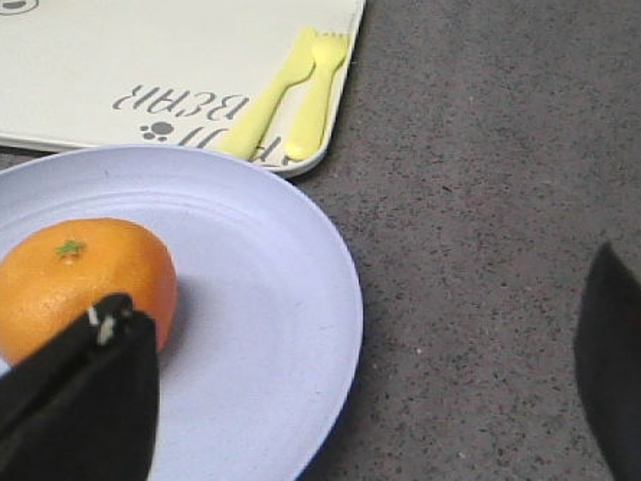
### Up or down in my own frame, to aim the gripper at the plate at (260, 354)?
down

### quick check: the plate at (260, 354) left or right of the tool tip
left

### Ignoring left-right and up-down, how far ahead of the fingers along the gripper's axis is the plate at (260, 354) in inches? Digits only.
6.5

